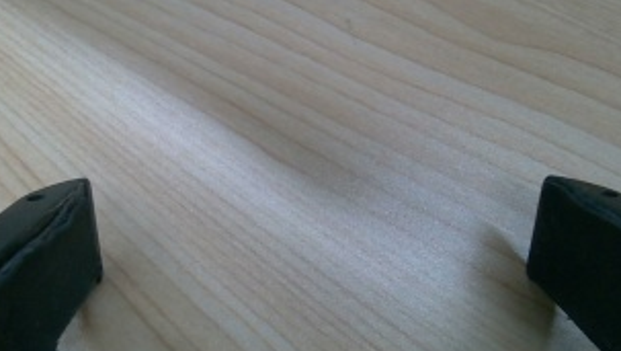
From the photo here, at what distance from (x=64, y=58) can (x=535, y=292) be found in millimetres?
130

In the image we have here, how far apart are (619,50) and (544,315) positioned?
82 mm

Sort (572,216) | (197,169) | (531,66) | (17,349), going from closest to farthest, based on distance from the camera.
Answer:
(17,349) → (572,216) → (197,169) → (531,66)

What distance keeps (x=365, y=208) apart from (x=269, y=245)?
2.4 cm

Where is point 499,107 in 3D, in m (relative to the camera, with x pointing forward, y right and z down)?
(0.119, 0.049, -0.018)

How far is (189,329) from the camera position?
0.296ft

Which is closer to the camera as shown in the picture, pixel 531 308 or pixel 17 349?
pixel 17 349

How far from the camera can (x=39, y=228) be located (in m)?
0.064

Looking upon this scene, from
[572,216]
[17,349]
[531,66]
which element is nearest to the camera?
[17,349]

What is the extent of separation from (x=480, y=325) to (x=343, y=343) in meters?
0.029

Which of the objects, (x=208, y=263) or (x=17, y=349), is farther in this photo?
(x=208, y=263)

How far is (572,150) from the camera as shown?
0.379 feet

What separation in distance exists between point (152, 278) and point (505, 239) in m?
0.079

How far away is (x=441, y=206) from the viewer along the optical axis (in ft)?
0.349

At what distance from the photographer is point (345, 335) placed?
0.093 meters

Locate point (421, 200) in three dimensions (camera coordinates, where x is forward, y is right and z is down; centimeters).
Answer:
(10.7, 2.6, 0.6)

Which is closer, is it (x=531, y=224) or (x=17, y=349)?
(x=17, y=349)

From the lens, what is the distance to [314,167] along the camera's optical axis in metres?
0.108

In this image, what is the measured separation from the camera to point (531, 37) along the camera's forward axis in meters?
0.130

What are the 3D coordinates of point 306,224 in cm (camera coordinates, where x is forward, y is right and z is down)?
(10.2, -0.1, 1.1)

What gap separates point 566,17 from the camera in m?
0.135

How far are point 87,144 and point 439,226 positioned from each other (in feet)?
0.283

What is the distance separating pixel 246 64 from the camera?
0.390ft
